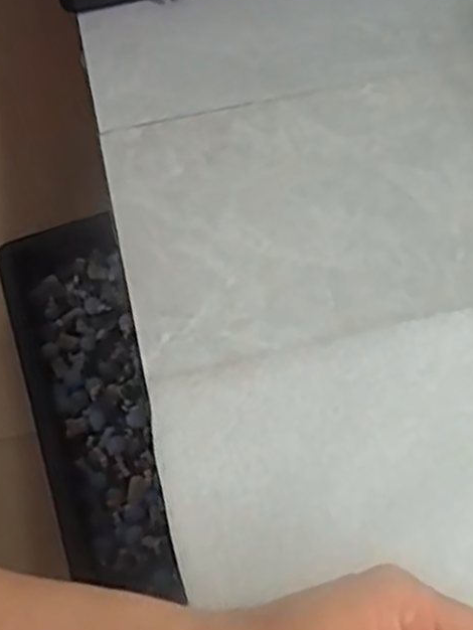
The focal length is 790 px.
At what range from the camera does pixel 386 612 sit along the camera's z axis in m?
0.260

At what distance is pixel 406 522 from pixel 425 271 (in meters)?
0.127

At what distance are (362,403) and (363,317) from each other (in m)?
0.047

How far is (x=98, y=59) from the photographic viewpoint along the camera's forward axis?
500mm

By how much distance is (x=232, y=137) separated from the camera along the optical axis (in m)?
0.451

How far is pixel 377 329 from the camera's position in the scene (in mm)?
378

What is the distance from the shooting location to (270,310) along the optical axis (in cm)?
38.8

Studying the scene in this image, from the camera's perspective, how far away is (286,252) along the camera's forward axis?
1.338 ft

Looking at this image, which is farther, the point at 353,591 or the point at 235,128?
the point at 235,128

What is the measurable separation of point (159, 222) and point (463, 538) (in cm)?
21.1

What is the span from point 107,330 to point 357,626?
38.18 inches

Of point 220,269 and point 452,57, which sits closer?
point 220,269

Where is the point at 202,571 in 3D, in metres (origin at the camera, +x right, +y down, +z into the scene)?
(-0.013, 0.098, 0.322)

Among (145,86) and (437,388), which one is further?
(145,86)

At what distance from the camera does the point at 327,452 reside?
0.345 meters

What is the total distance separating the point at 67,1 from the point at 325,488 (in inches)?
14.11

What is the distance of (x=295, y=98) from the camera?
0.466 meters

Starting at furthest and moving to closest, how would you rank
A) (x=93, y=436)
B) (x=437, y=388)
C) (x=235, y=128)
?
(x=93, y=436)
(x=235, y=128)
(x=437, y=388)

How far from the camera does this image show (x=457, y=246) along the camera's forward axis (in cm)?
40.3

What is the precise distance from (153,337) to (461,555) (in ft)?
0.536

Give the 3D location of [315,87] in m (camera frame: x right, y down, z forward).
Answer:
(0.048, -0.139, 0.469)

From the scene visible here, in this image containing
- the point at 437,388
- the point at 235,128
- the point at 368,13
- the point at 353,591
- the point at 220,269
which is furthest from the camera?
the point at 368,13

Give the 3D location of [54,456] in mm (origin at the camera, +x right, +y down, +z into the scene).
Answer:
(-238, 182, 1079)
